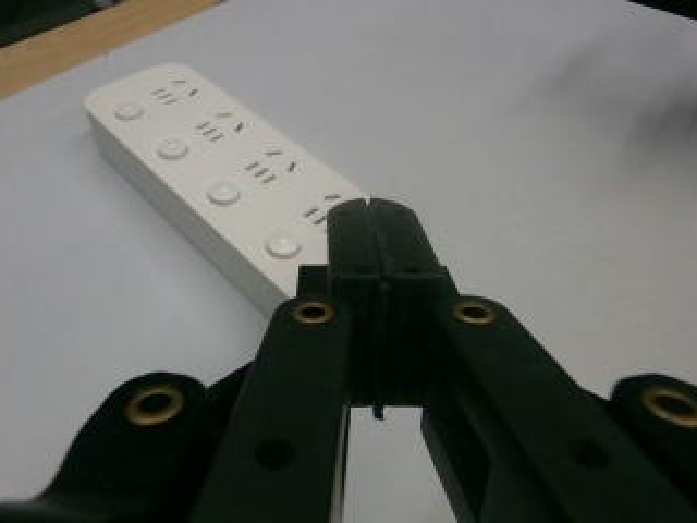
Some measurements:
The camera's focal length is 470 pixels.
Is the gap between the camera and the spot at (175, 112) smaller than 300 mm?
(1) Yes (2) No
1
Say how far the spot at (343, 88) is from the spot at (105, 245).
(1) 101 mm (2) 375 mm (3) 194 mm (4) 725 mm
3
Which is closer to where the photo was taken from, the spot at (247, 46) or the spot at (541, 214)?
(1) the spot at (247, 46) (2) the spot at (541, 214)
2
From this vantage point, how far off is the spot at (227, 168)?
(1) 233 mm (2) 131 mm
1
Find the distance between the spot at (549, 338) and the camera.
(1) 433 mm (2) 224 mm
2
I'm trying to tell which is farther from the camera, the spot at (105, 245) or the spot at (343, 88).
(1) the spot at (105, 245) (2) the spot at (343, 88)
2
Can you estimate how far the spot at (175, 112) is from the spot at (247, 46)?
(1) 282 mm (2) 195 mm (3) 135 mm (4) 94 mm
3
